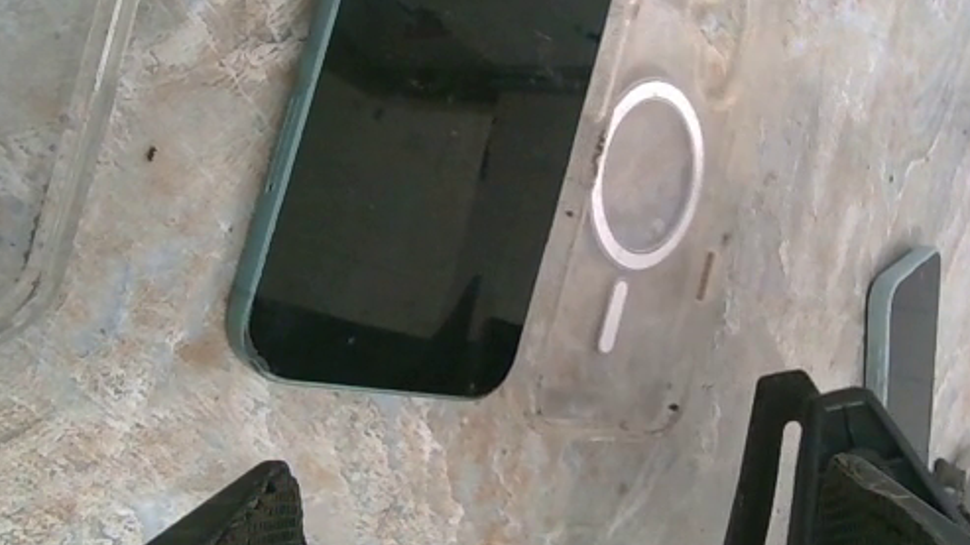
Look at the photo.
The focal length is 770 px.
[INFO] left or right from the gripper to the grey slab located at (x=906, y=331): Right.
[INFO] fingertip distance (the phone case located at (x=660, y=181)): 6 in.
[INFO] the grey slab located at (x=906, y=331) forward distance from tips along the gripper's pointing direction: 10 in.
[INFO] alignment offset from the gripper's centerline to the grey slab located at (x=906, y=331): 7 in to the right / 6 in down.
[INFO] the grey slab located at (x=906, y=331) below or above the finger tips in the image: Above.
